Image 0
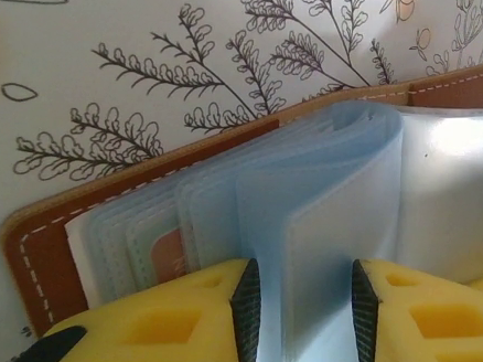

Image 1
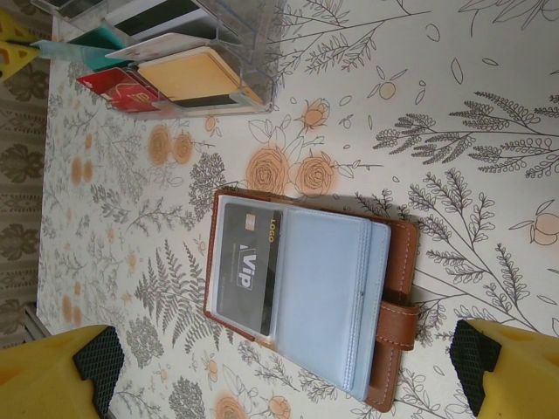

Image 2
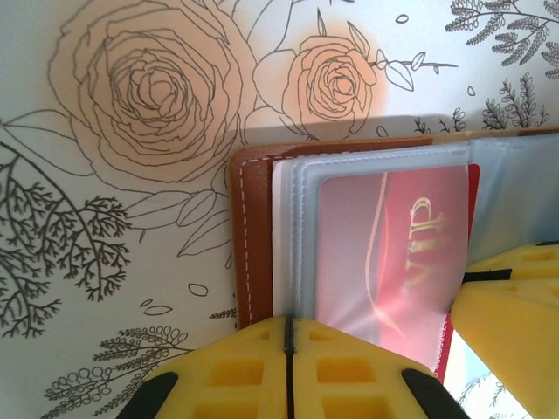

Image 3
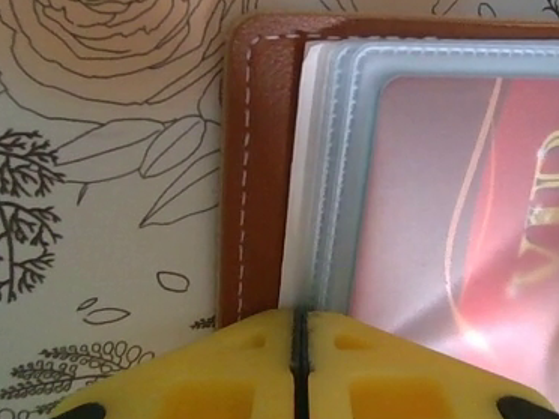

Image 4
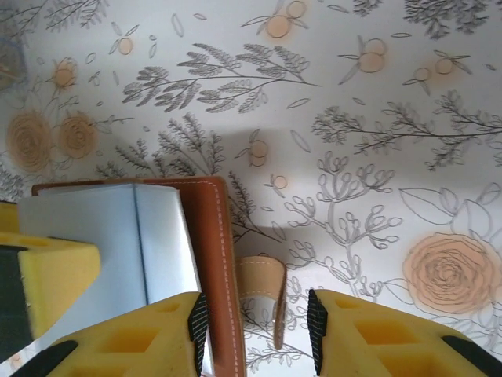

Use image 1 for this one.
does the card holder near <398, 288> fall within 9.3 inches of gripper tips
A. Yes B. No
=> A.
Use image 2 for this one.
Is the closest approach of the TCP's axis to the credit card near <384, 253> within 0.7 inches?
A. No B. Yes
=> A.
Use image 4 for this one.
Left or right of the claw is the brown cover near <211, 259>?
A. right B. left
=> B.
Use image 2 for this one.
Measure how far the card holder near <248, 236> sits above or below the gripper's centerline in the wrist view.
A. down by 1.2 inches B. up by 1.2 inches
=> B.
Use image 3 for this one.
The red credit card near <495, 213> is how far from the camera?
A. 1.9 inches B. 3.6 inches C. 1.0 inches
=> B.
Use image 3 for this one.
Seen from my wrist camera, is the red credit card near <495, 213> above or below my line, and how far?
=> Up by 0.7 inches.
